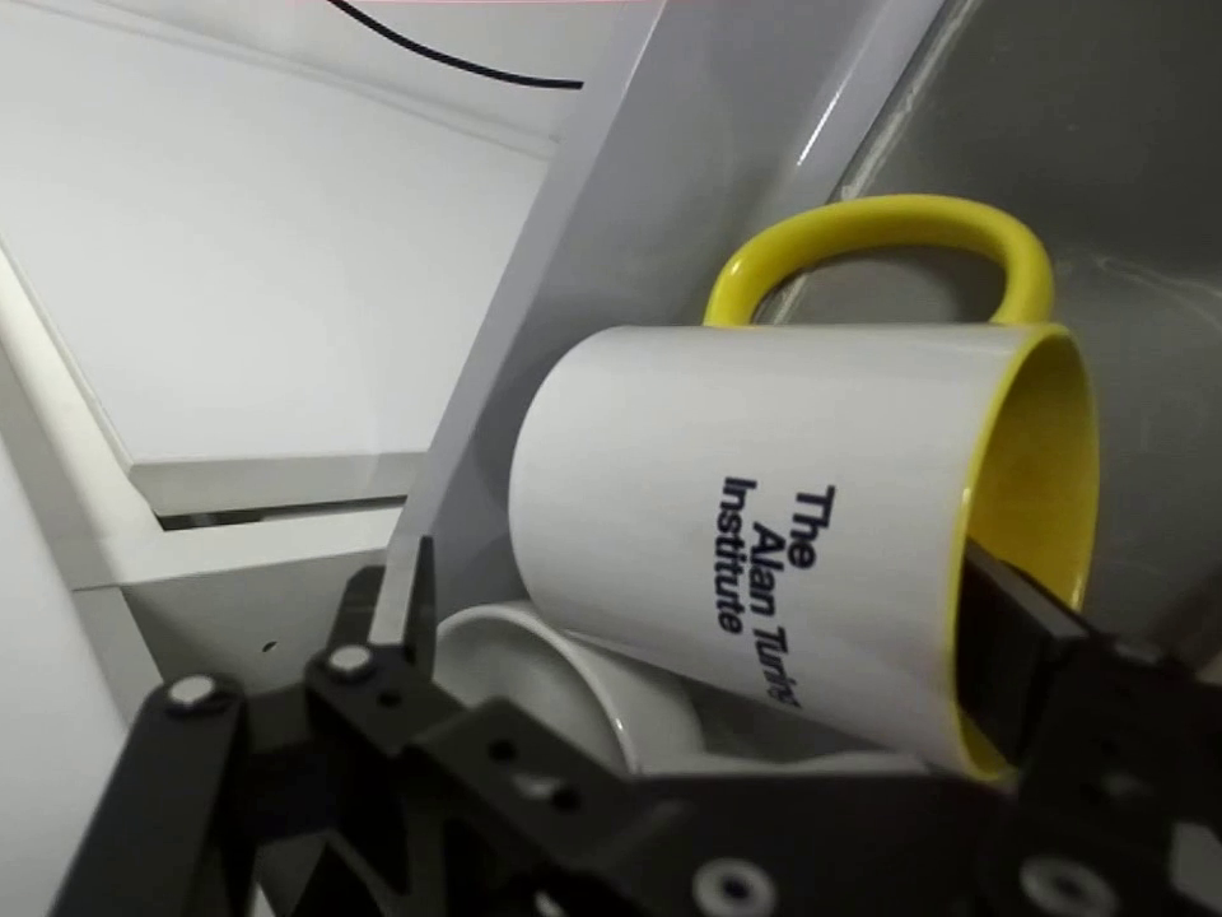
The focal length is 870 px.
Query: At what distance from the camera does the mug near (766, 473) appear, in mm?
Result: 152 mm
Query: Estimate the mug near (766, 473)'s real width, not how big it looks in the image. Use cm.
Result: 11.6 cm
